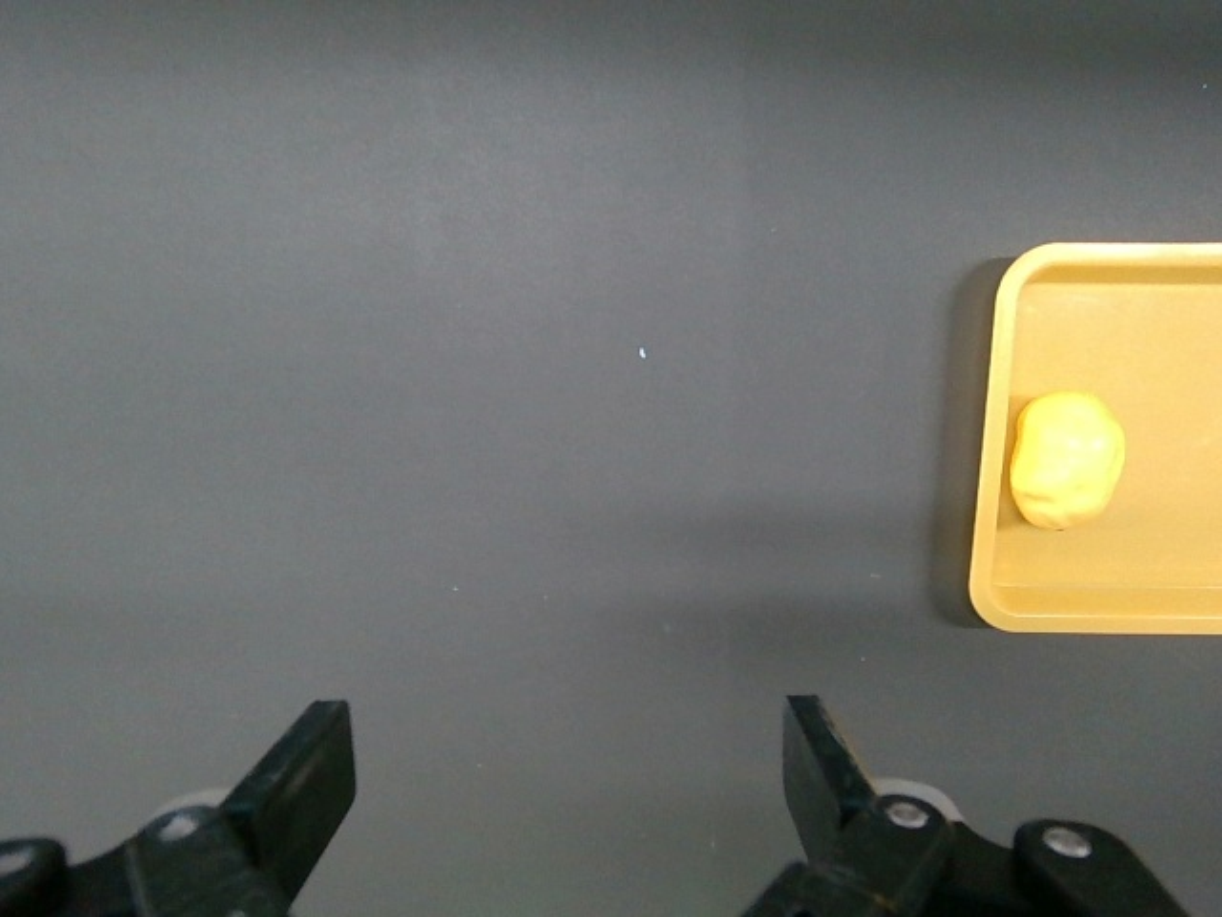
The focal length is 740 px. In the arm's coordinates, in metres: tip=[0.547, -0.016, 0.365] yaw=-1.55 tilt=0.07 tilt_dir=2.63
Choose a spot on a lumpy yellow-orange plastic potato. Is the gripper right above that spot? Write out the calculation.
Lumpy yellow-orange plastic potato: at (1066, 463)
Where the gripper would land: (621, 476)
Offset right in the picture ≈ 0.285 m
Offset up in the picture ≈ 0.012 m
Picture right, in the arm's axes = (cos(yaw), sin(yaw)) = (cos(-1.55), sin(-1.55)) = (0.021, -1.000)
Picture up, in the arm's axes = (-sin(yaw), cos(yaw)) = (1.000, 0.021)
Move = offset right × picture right + offset up × picture up = 0.285 × (0.021, -1.000) + 0.012 × (1.000, 0.021) = (0.018, -0.285) m
New position = tip + move = (0.547, -0.016) + (0.018, -0.285) = (0.565, -0.301) m
Distance to move = √(0.018² + (-0.285)²) = 0.286 m
Lined up (within 0.02 m)? 0.286 ≥ 0.02, so no
